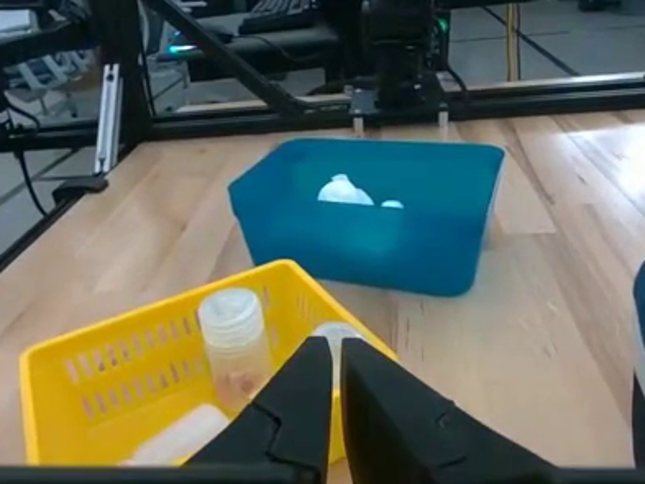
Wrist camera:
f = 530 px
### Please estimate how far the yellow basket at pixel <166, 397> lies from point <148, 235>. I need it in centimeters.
around 22.5 centimeters

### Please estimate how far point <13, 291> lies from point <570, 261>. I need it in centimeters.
around 43.2 centimeters

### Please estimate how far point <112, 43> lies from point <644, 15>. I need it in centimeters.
around 623.3 centimeters

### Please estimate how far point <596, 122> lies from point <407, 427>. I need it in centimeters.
around 67.9 centimeters

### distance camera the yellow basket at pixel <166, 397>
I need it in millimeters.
around 296 millimeters

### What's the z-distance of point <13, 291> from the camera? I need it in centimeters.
around 41.7 centimeters

